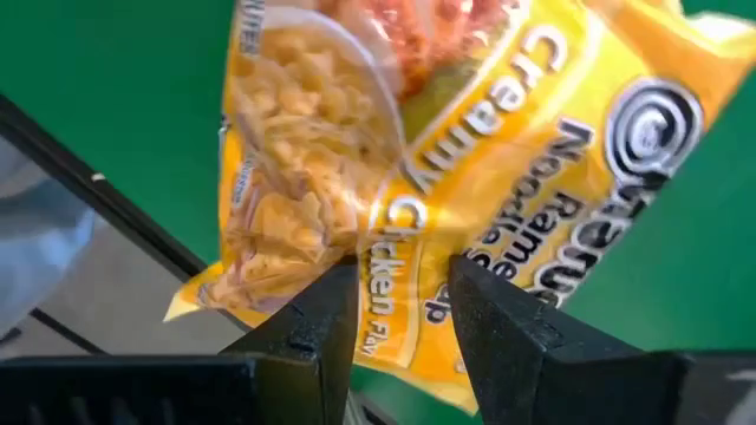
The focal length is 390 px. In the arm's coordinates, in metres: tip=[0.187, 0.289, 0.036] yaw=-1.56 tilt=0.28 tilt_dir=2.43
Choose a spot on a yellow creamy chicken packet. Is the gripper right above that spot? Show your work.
Yellow creamy chicken packet: at (473, 154)
Spot straight below the gripper: (413, 277)
Gap right in the image ≈ 0.011 m
Gap up in the image ≈ 0.041 m
Image right, in the arm's axes = (cos(yaw), sin(yaw)) = (cos(-1.56), sin(-1.56)) = (0.011, -1.000)
Image up, in the arm's axes = (-sin(yaw), cos(yaw)) = (1.000, 0.011)
Move = gap right · image right + gap up · image up = 0.011 · (0.011, -1.000) + 0.041 · (1.000, 0.011) = (0.041, -0.011) m
Target = tip + move = (0.187, 0.289) + (0.041, -0.011) = (0.228, 0.278) m
Length of the move = √(0.041² + (-0.011)²) = 0.042 m
Lined up (within 0.02 m)? 0.042 ≥ 0.02, so no
